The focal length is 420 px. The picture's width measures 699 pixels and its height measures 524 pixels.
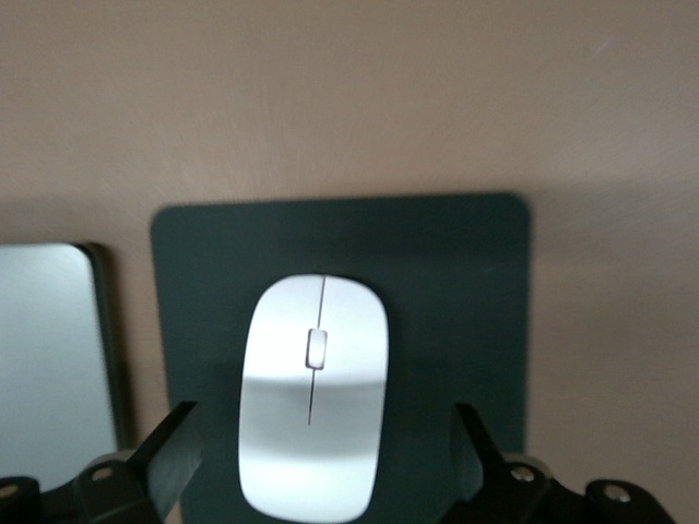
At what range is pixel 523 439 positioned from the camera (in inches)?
7.55

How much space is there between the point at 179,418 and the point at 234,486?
0.083 meters

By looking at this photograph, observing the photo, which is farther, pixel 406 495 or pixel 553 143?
pixel 406 495

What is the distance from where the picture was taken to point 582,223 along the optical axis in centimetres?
17.8

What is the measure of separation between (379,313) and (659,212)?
12.6cm

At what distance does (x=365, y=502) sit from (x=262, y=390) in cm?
7.0

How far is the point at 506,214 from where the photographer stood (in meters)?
0.177

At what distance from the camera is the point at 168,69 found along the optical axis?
172 millimetres

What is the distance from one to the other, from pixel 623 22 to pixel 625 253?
93 mm

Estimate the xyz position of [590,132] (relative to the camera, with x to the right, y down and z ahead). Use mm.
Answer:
(98, -55, 173)

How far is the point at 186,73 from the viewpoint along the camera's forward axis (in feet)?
0.564

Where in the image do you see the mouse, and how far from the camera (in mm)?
[314,394], 175 mm

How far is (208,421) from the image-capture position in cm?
19.3

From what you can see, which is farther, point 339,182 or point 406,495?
point 406,495

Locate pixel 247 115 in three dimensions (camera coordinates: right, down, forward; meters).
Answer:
(-0.043, -0.062, 0.174)

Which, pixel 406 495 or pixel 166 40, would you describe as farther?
pixel 406 495

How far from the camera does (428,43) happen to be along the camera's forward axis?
6.65 inches

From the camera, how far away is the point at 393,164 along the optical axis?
17.6 cm
